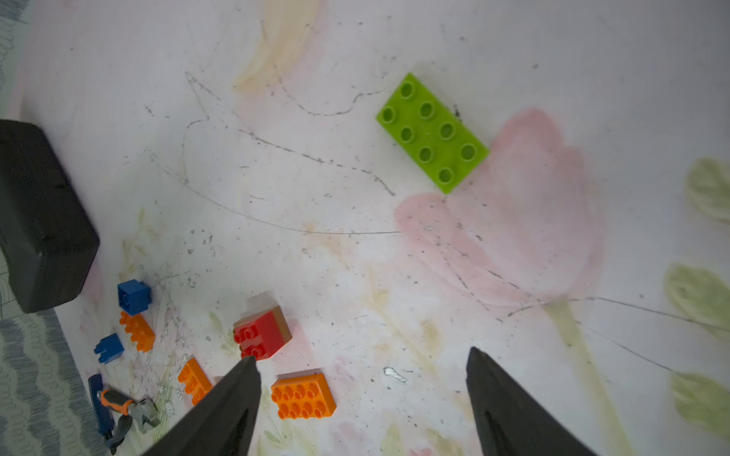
| the orange brick at column 300, row 395 to the green square lego brick at column 439, row 143 straight line (centimeters) | 22.6 |
| nearer the camera, the orange brick at column 300, row 395 or the green square lego brick at column 439, row 143 | green square lego brick |
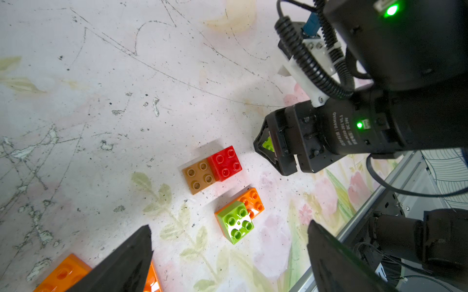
| the red square at column 223, row 161 to the green square at column 234, row 220 straight line (centimeters) | 6.4 |
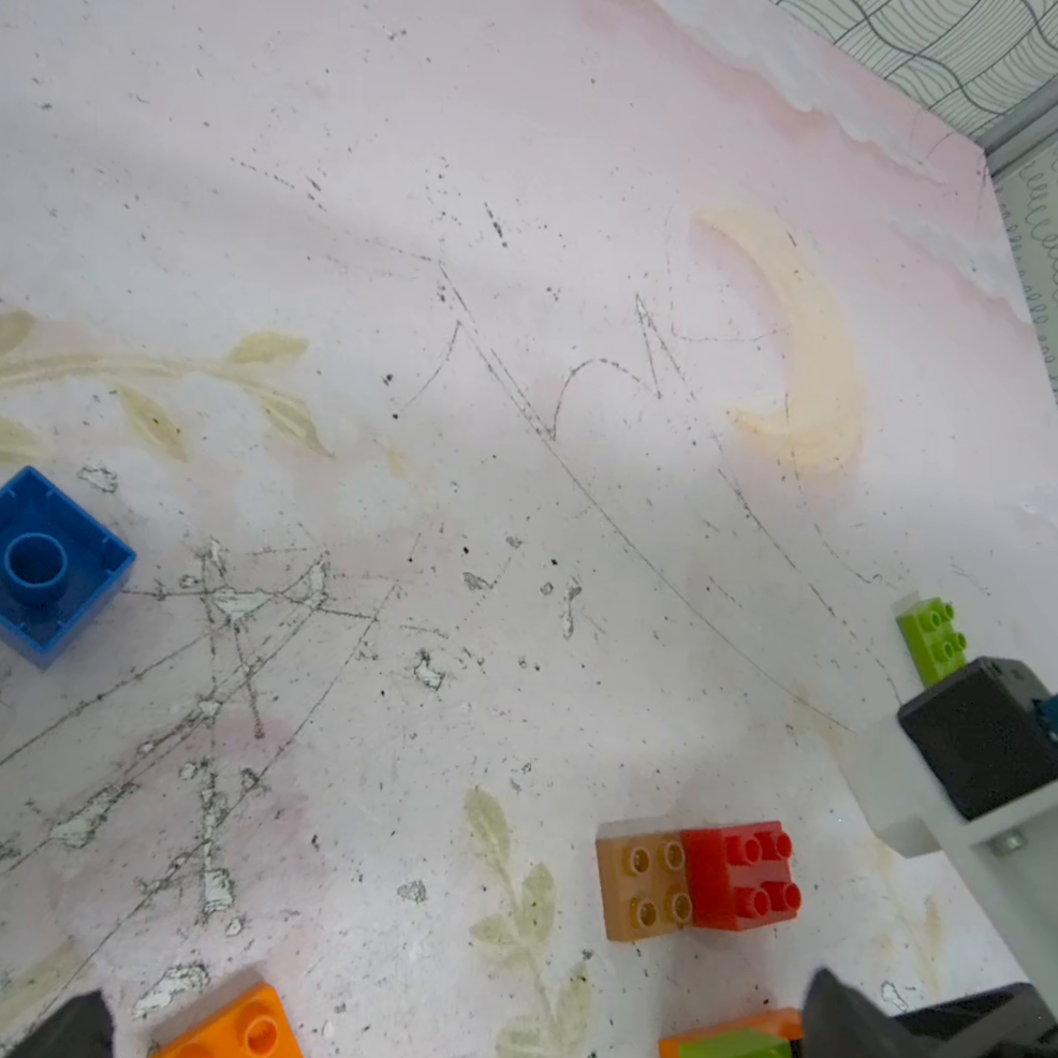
| the blue square at column 30, row 566 to the red square at column 738, row 861 straight line (centimeters) | 22.8 |
